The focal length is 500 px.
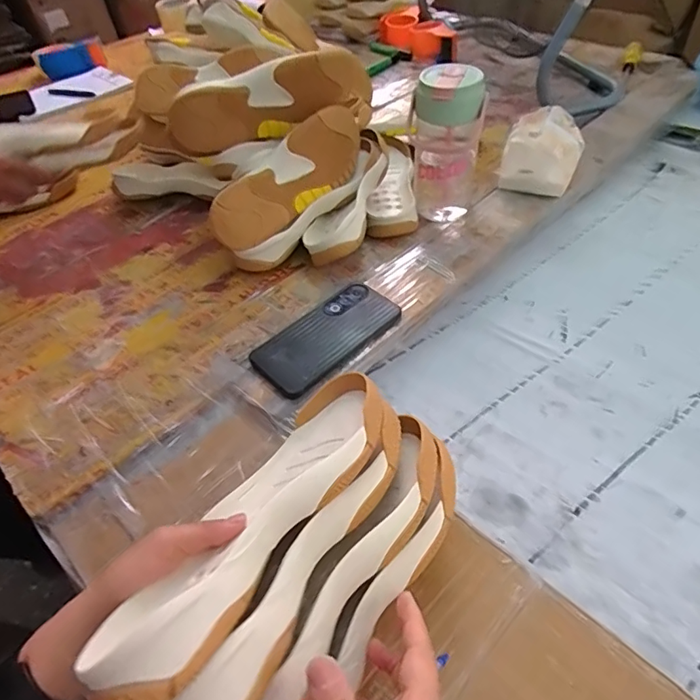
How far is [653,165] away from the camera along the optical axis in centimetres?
84.4

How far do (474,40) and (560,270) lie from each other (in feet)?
2.519

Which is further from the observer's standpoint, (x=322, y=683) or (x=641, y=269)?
(x=641, y=269)

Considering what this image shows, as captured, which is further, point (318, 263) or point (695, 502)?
point (318, 263)

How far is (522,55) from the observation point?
1095 mm

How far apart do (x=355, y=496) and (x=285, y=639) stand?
9.2 cm

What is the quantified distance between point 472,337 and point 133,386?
0.401 m

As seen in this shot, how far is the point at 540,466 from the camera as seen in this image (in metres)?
0.490

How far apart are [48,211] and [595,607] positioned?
905 millimetres

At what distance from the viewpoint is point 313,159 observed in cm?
66.1

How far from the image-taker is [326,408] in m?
0.410

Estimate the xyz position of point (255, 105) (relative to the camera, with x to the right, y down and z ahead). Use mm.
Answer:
(-122, -315, 643)

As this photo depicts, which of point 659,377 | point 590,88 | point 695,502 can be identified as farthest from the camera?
point 590,88

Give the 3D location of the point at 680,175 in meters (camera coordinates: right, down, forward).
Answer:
(0.546, -0.287, 0.826)

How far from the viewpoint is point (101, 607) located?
0.294 meters

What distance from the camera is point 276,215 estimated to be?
0.645 metres

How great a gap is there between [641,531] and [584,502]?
5.0 centimetres

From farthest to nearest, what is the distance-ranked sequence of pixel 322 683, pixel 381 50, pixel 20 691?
pixel 381 50, pixel 20 691, pixel 322 683

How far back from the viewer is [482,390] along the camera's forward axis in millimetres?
563

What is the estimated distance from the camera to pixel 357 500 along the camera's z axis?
1.089 feet

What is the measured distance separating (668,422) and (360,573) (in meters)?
0.380

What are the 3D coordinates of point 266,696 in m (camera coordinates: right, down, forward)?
(-0.045, 0.186, 0.269)
